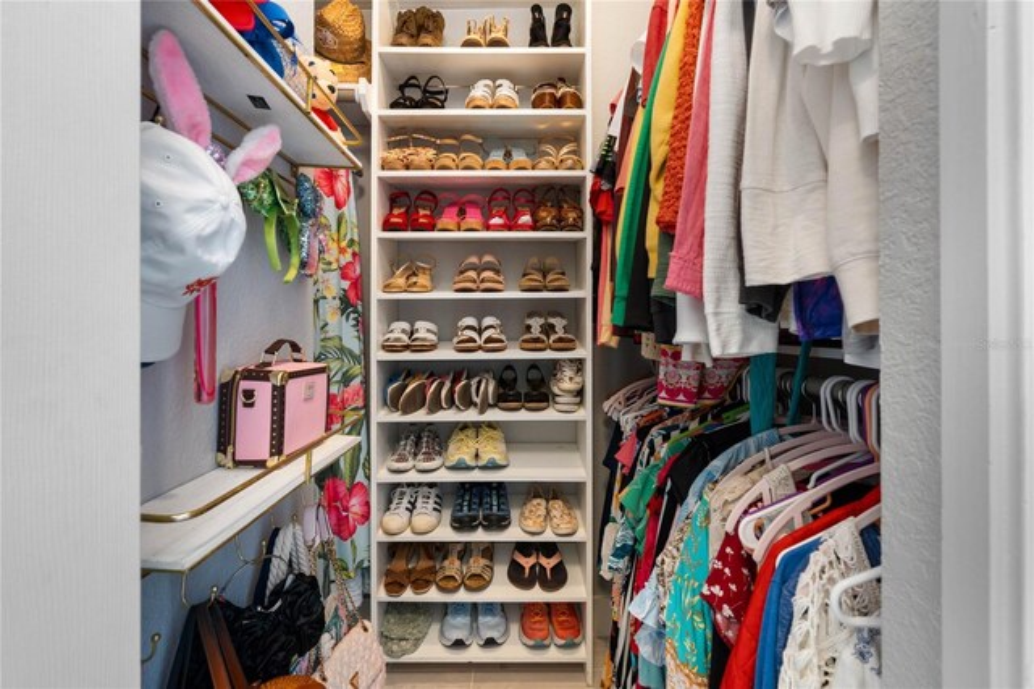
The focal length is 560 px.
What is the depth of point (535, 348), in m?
1.70
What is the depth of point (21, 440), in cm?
44.7
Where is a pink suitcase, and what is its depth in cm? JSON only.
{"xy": [272, 408], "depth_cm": 97.7}
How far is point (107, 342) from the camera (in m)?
0.52
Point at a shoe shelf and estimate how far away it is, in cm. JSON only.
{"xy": [514, 473], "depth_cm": 167.3}
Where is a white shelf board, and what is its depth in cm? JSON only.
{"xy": [225, 515], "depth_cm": 81.7}
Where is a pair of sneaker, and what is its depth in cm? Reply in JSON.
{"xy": [474, 625], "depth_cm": 174.4}
